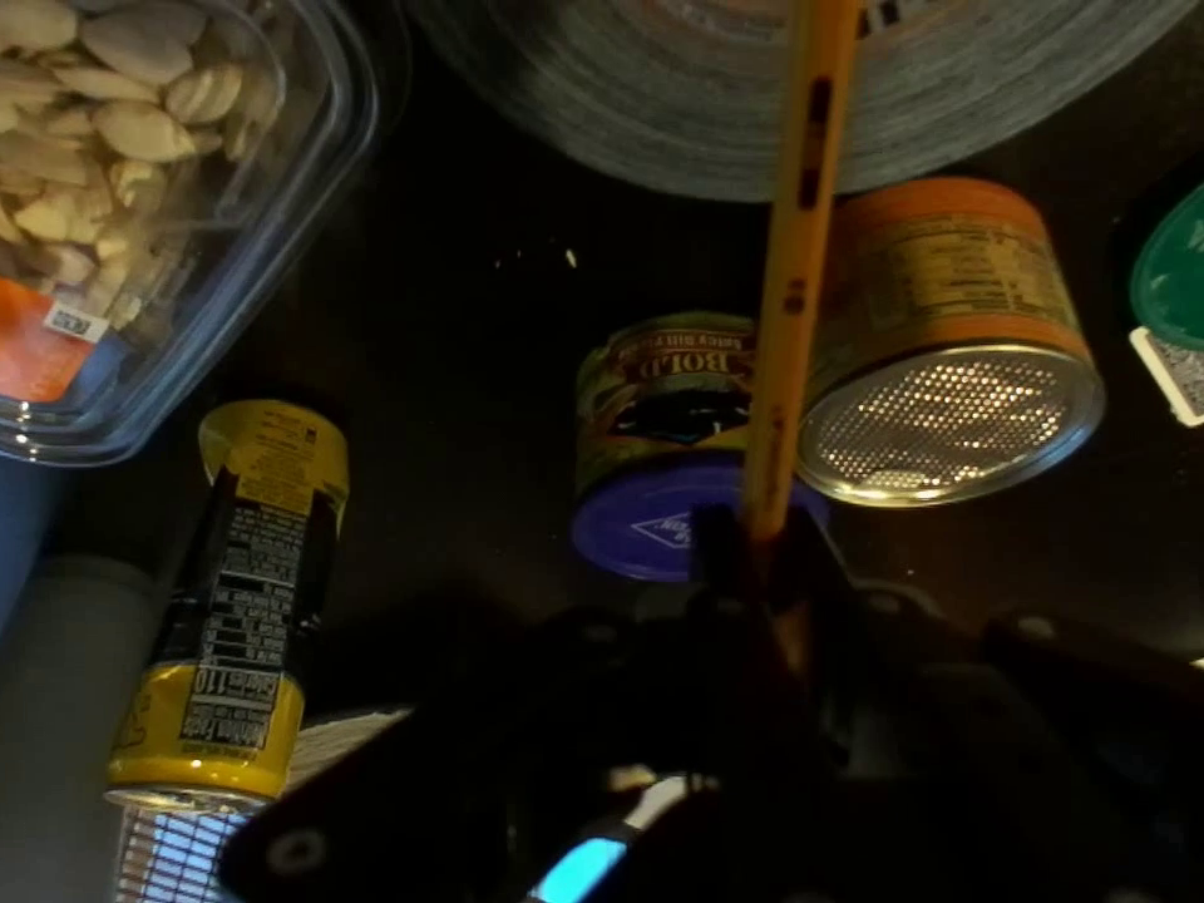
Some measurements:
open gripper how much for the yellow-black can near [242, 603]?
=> roughly 0.046 m
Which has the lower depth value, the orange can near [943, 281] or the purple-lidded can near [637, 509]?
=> the orange can
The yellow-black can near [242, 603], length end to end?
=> roughly 0.143 m
